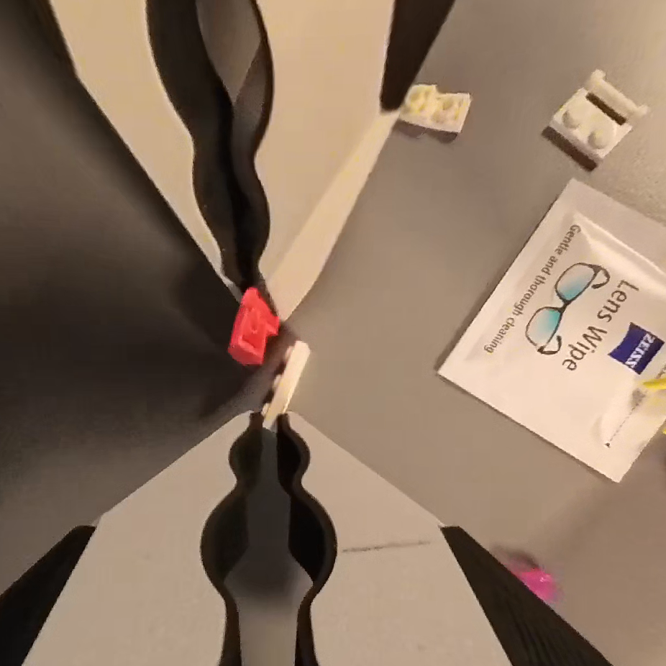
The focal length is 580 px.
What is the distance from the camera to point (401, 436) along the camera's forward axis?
0.152 m

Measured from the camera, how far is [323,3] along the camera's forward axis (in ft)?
0.322

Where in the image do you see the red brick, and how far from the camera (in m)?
[250,336], 0.146 m

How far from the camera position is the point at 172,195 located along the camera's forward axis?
0.429 ft

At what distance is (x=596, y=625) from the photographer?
13.5 centimetres

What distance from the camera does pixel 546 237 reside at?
159mm

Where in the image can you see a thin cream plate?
(290, 380)

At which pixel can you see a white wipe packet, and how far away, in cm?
(598, 329), 15.1 cm

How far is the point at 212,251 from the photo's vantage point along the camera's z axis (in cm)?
13.9

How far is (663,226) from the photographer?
0.507 feet

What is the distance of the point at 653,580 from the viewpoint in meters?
0.137
